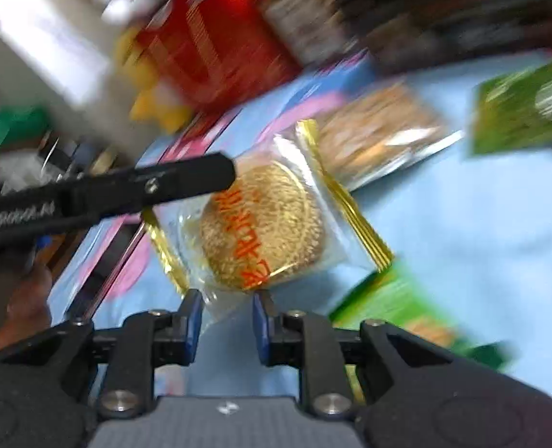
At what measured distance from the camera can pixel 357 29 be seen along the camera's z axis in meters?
0.275

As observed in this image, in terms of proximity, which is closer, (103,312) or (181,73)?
(103,312)

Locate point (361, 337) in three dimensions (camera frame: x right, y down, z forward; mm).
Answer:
(24, 30, 91)

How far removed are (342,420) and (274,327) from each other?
48 millimetres

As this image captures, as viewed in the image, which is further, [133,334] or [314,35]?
[314,35]

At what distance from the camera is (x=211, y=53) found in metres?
0.467

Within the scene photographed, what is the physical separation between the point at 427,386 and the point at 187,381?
191mm

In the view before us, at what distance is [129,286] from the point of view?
1.146ft

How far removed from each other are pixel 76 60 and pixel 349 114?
2.609 feet

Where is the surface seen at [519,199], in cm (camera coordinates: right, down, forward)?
(12.2, -1.1, 14.8)

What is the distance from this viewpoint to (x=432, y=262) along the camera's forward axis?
164 millimetres

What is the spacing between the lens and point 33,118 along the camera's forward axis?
767 mm

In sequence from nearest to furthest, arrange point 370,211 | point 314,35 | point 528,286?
point 528,286 → point 370,211 → point 314,35

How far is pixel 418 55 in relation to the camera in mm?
260

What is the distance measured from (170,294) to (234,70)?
340 mm

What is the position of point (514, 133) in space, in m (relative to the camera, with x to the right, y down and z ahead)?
(0.141, -0.050, 0.171)

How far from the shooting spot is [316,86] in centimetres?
39.8

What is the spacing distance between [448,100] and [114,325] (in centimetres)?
35.1

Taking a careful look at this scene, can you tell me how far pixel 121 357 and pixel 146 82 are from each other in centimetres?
61.5

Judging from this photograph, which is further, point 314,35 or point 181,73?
point 181,73

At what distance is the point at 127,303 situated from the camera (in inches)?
12.93

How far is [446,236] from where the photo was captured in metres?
0.167

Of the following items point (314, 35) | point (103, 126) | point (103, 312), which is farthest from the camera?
point (103, 126)
